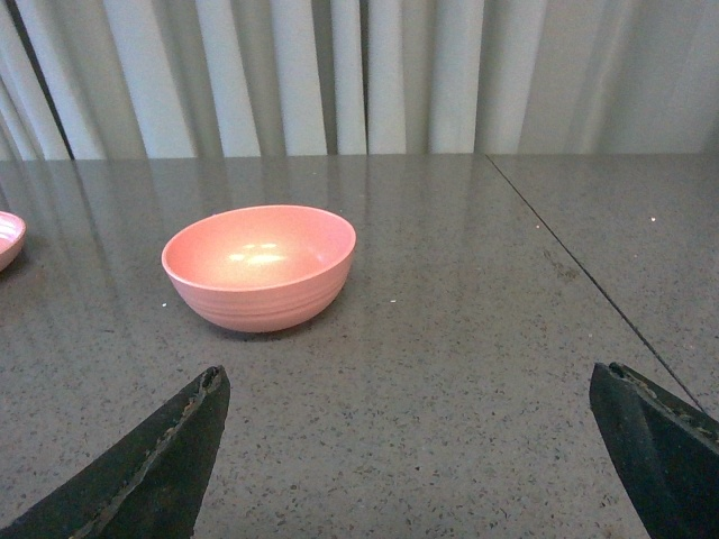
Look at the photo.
- the surface at (x=579, y=136) observed depth: 29.0 inches.
- farther one between the surface at (x=3, y=253) and the surface at (x=167, y=513): The surface at (x=3, y=253).
- measured depth of the surface at (x=184, y=121): 27.4 inches.
- further back: the surface at (x=646, y=276) or the surface at (x=635, y=57): The surface at (x=635, y=57).
- the surface at (x=529, y=380) observed depth: 10.8 inches.
